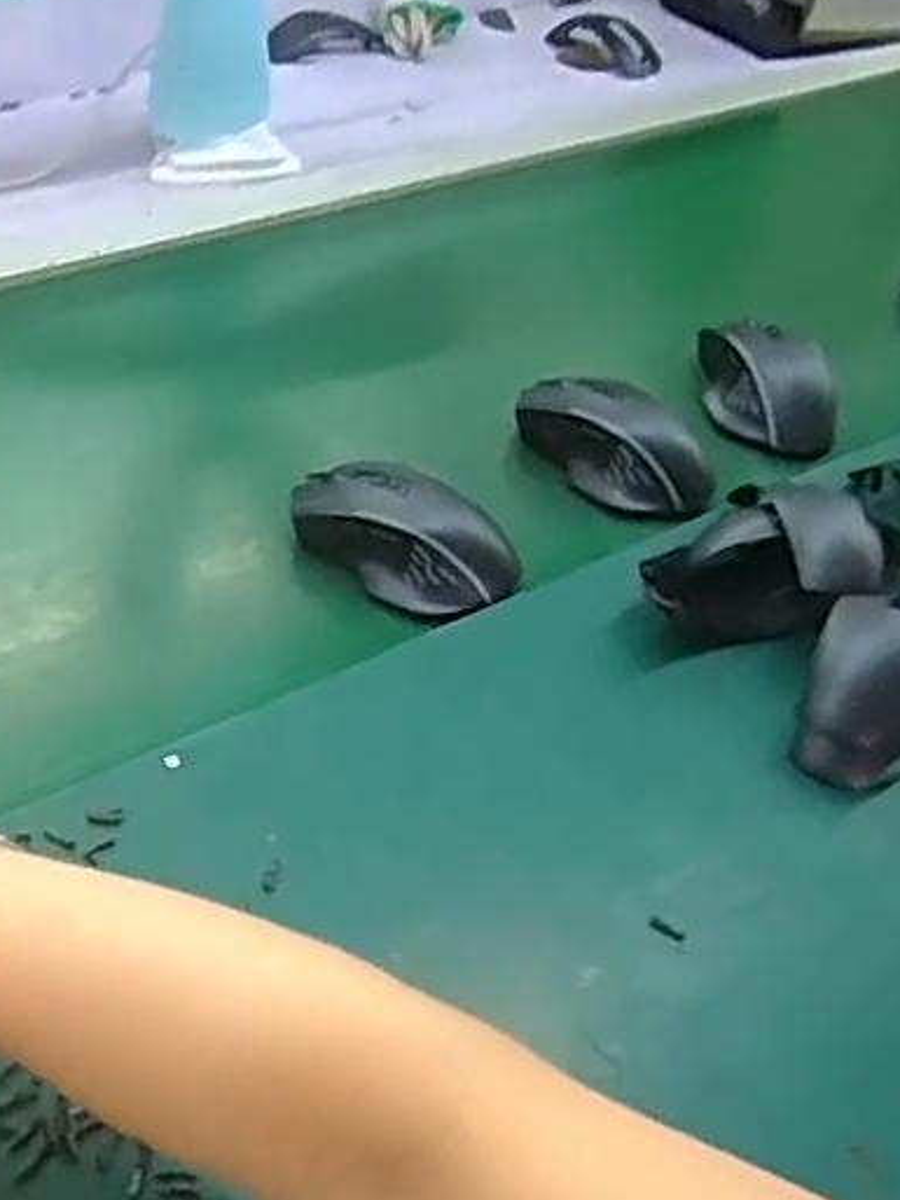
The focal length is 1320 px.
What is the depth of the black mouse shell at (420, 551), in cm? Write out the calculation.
Edge pixels: (308, 473), (498, 603)
True size: about 11.1 cm
Apparent size = sqrt((498 - 308)^2 + (603 - 473)^2) = 230 px
Distance from the camera = focal length * true size / apparent size = 1320 * 11.1 / 230 = 63.7 cm
